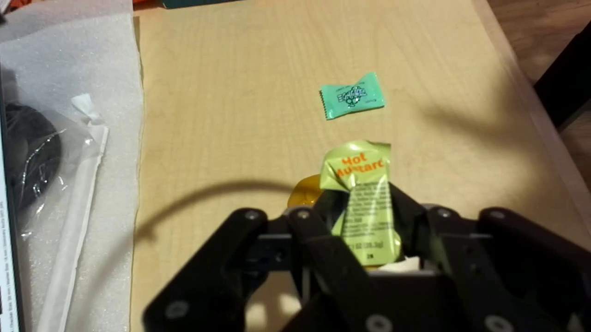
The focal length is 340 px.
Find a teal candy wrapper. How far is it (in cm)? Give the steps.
Position in the image: (352, 96)
Edge pixels: (322, 103), (381, 88)
Apparent span = sqrt((381 - 322)^2 + (103 - 88)^2) = 61 px
True span: about 5.8 cm
Distance from the camera = focal length * true span / apparent span = 340 * 5.8 / 61 = 32.3 cm
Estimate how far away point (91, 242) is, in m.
0.288
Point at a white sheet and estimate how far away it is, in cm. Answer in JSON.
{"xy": [117, 73], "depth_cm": 34.7}
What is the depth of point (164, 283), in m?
0.271
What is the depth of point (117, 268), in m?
0.278
